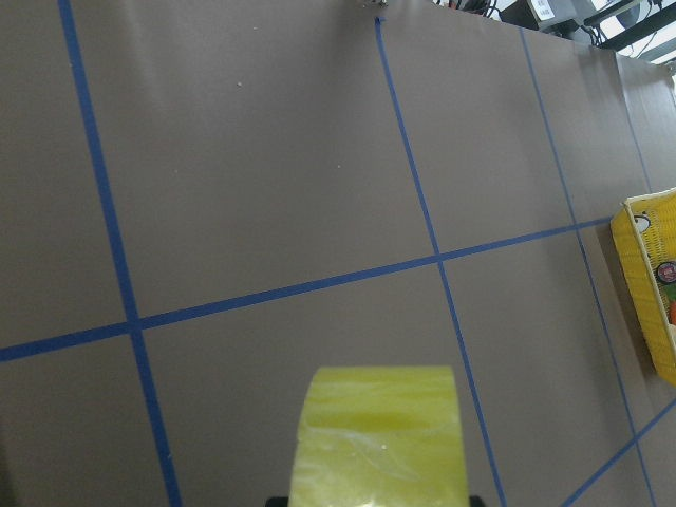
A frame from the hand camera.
How far is the tape at pixel (385,433) from where the picture was taken?
Options: 8.8 centimetres | 14.7 centimetres
Answer:
14.7 centimetres
What distance separates point (256,39) from the camera?
Options: 55.6 centimetres | 31.4 centimetres | 10.0 centimetres | 17.7 centimetres
Answer:
55.6 centimetres
Compute the norm of the vector from the tape at pixel (385,433) to point (563,111).
Options: 60.2 centimetres | 160.8 centimetres | 98.4 centimetres
Answer:
98.4 centimetres
Ranking point (563,111) and point (524,467) by distance from the camera, which comes out farther?
Options: point (524,467) | point (563,111)
Answer:
point (563,111)
How far is point (524,467) located from point (505,325)?
Options: 34.5 centimetres | 19.7 centimetres
Answer:
19.7 centimetres
I'm trying to figure out if point (217,166) or point (505,325) is closer to the camera. Which?
Options: point (217,166) | point (505,325)
Answer:
point (217,166)
Camera-to-point (229,330) range?
Options: 16.1 centimetres | 80.1 centimetres | 47.0 centimetres | 27.5 centimetres
Answer:
47.0 centimetres
From the viewpoint of this shot, is point (408,239) under 90 centimetres away?
Options: No | Yes
Answer:
Yes
